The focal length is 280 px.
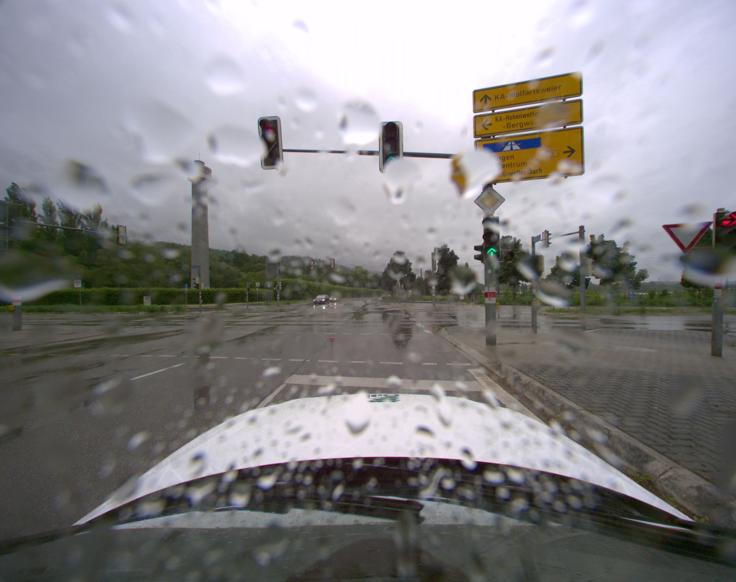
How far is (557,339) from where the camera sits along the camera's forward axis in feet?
27.5

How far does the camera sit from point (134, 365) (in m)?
6.12

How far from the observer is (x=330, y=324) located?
44.7ft

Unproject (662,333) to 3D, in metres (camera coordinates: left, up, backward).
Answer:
(-9.36, -1.41, -8.93)

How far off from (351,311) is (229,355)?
15.8m

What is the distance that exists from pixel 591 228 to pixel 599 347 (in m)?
3.09

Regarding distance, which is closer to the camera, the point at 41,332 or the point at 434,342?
the point at 434,342

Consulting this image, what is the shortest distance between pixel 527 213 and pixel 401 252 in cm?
4715

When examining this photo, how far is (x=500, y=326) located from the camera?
11458 millimetres

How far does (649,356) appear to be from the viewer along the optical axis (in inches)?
244

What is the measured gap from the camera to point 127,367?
5846 mm

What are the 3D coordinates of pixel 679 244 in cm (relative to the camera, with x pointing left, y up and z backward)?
(-745, 107, -669)

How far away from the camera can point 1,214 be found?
42.4 feet

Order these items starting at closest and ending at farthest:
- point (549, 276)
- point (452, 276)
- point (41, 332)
point (41, 332), point (452, 276), point (549, 276)

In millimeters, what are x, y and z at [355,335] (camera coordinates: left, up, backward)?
(634, -1597, -9710)

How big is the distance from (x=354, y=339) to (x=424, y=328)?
357 centimetres

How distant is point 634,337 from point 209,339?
1382 cm

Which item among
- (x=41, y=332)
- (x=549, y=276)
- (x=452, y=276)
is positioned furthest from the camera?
(x=549, y=276)

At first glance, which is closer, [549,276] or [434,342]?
[434,342]

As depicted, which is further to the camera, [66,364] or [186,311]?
[186,311]

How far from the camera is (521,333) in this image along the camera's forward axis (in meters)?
9.56

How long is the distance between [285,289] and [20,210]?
35618 mm

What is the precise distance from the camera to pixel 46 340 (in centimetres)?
1021
